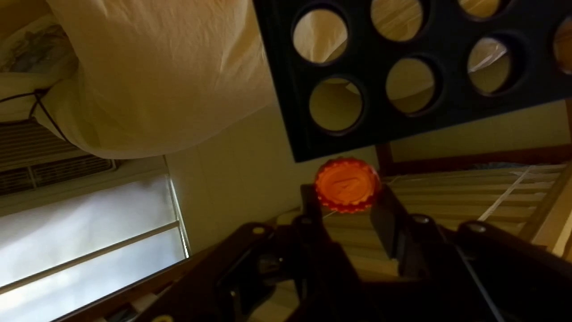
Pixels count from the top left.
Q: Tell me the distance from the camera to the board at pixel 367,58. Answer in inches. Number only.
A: 5.6
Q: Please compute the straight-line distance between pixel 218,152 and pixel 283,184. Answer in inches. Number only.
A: 14.6
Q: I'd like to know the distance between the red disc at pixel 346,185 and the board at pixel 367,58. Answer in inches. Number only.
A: 2.3
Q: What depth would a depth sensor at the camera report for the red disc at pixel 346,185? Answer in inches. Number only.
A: 6.2
